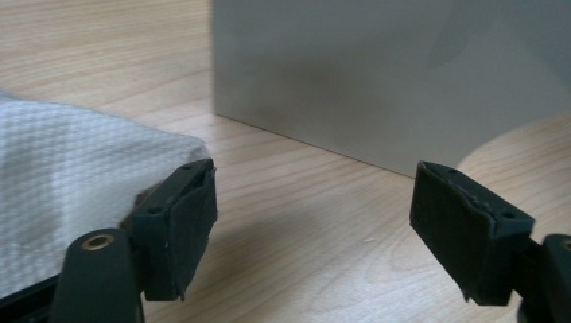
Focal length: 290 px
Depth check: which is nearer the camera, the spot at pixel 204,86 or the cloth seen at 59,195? The cloth seen at 59,195.
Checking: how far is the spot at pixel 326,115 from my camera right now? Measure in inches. 5.5in.
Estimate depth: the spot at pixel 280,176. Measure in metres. 0.146m.
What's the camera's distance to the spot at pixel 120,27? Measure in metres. 0.151m.
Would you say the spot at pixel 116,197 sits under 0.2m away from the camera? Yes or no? Yes.
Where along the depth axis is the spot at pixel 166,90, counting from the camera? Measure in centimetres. 14.6cm.
